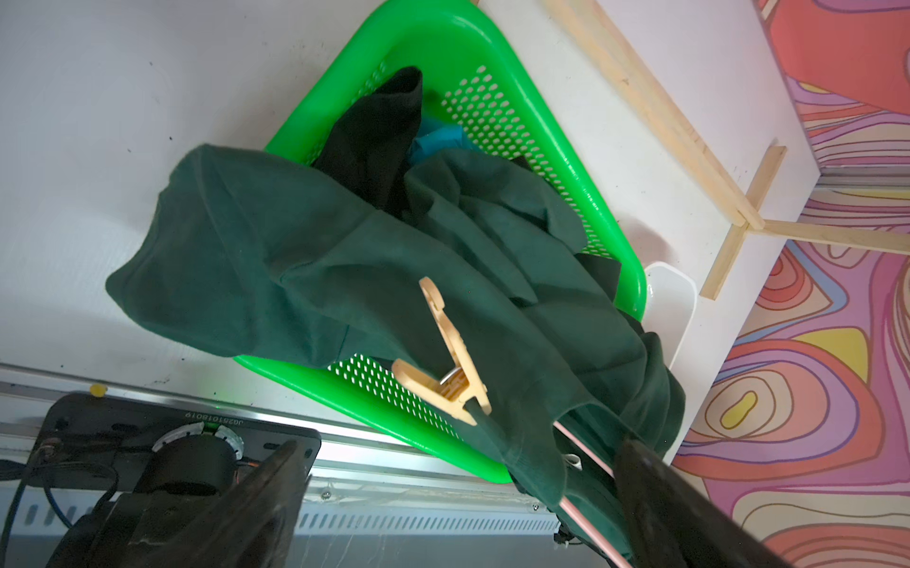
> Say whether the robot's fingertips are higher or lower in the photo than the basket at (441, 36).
lower
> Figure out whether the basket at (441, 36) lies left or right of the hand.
left
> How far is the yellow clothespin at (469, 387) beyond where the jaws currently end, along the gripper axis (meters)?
0.041 meters
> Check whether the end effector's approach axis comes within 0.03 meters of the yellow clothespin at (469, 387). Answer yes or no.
yes
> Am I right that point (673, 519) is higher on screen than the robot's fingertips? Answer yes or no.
no
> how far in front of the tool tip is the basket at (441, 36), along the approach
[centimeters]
19.8 centimeters
